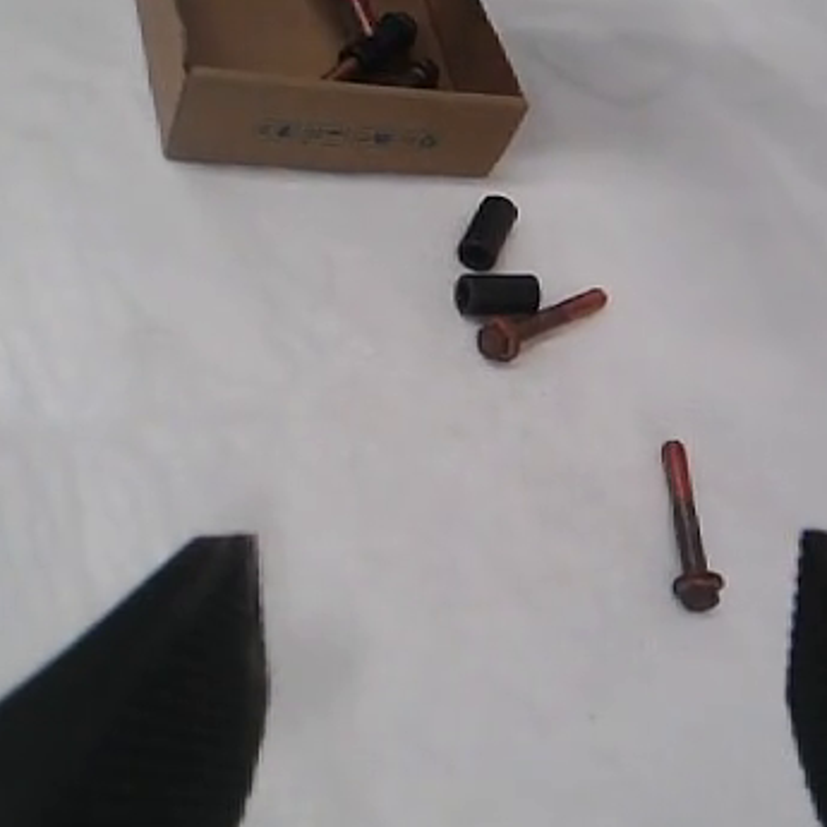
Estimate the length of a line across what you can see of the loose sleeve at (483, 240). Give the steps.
True size: about 3.8 cm
Endpoints: (469, 269), (505, 197)
Apparent size = sqrt((505 - 469)^2 + (269 - 197)^2) = 80 px
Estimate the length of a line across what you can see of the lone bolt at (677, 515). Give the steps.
True size: about 6.8 cm
Endpoints: (661, 457), (706, 612)
Apparent size = sqrt((706 - 661)^2 + (612 - 457)^2) = 161 px
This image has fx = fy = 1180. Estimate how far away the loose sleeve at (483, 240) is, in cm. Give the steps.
Distance from the camera = focal length * true size / apparent size = 1180 * 3.8 / 80 = 56.0 cm
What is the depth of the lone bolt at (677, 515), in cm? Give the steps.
Distance from the camera = focal length * true size / apparent size = 1180 * 6.8 / 161 = 49.8 cm
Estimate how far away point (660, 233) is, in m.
0.59
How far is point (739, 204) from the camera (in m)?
0.62
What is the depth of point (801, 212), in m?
0.64
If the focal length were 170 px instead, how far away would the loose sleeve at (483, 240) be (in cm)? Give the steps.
Distance from the camera = focal length * true size / apparent size = 170 * 3.8 / 80 = 8.1 cm
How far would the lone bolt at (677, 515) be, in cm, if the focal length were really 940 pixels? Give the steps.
Distance from the camera = focal length * true size / apparent size = 940 * 6.8 / 161 = 39.7 cm
